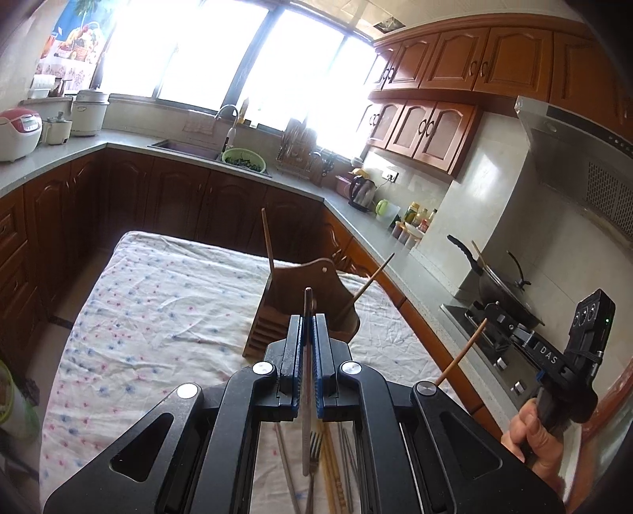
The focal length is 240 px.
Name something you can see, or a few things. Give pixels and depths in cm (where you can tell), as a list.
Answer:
- cloth-covered counter (158, 316): 35.6 cm
- thin flat utensil (305, 395)
- wooden holder (312, 292)
- stove (498, 348): 58.7 cm

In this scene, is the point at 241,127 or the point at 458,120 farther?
the point at 241,127

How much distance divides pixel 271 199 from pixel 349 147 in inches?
44.76

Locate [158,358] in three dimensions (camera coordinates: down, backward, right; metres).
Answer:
(0.146, -0.293, -0.216)

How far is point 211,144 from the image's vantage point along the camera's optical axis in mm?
1611

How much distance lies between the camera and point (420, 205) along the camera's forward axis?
1457 mm

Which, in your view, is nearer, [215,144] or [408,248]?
[408,248]

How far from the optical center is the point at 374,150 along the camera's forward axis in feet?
6.78

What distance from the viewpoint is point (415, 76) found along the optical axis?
1.07 metres

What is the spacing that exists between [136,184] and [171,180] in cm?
23.3

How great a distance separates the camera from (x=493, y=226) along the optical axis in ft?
2.56

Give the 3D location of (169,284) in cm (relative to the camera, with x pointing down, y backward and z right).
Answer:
(5.0, -43.5, -27.0)

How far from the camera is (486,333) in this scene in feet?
2.19

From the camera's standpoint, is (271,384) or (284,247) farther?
(284,247)

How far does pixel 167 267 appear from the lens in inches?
18.56

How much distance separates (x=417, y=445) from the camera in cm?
4.6

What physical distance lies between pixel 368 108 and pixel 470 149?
1119mm

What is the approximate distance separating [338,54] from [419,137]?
4.071 ft
